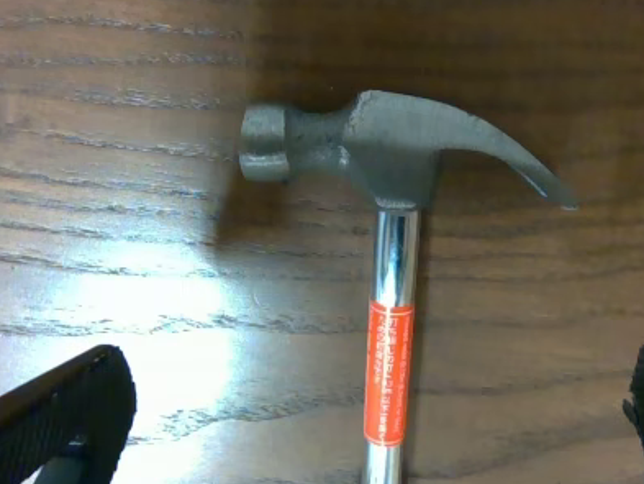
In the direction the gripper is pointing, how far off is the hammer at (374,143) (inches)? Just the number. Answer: 1.0
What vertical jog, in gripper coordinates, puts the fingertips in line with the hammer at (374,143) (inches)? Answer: up 1.5
